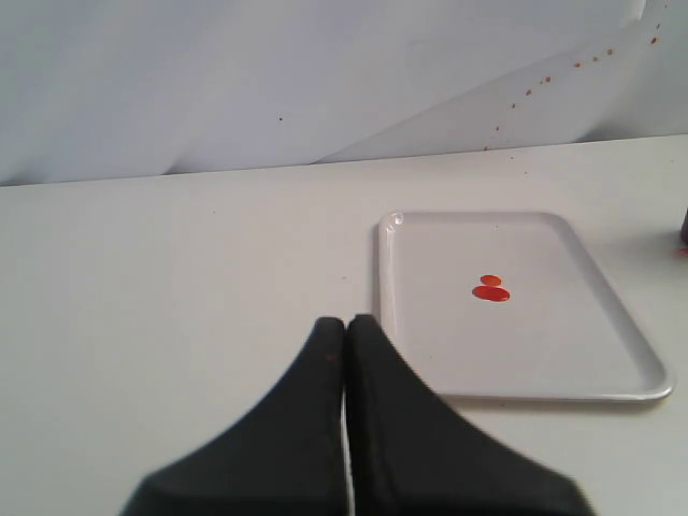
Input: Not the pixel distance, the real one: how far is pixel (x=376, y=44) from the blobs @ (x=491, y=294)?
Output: I'd say 344 mm.
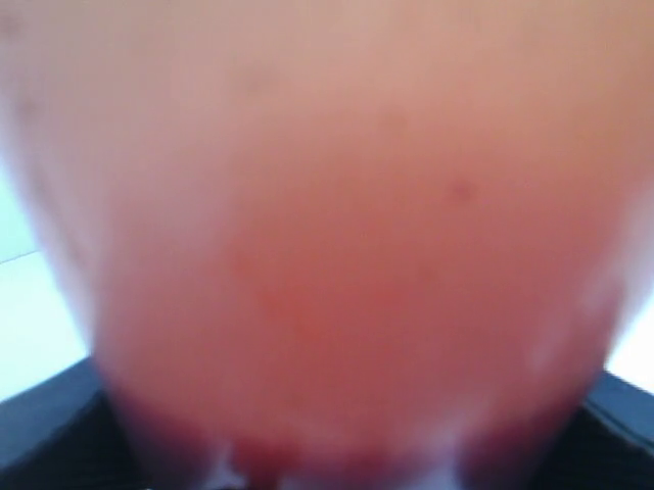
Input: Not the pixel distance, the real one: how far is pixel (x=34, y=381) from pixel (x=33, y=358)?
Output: I'd say 25 mm.
